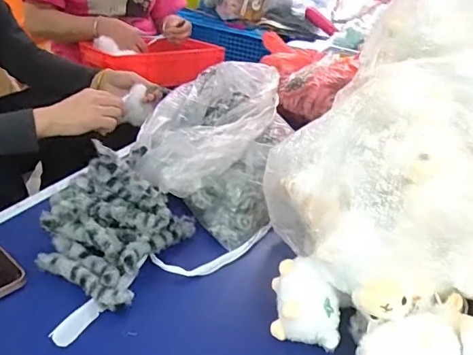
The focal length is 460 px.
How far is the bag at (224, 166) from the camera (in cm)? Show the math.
Opposite edges: (228, 60), (228, 249)
Actual span ≈ 28.7 cm
Span in pixels = 249 − 60 = 189 px
Distance from the camera = focal length × actual span ÷ span in pixels = 460 × 28.7 ÷ 189 = 69.9 cm
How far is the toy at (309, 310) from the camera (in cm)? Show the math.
Opposite edges: (304, 258), (304, 343)
Actual span ≈ 8.7 cm
Span in pixels = 343 − 258 = 85 px
Distance from the camera = focal length × actual span ÷ span in pixels = 460 × 8.7 ÷ 85 = 47.1 cm
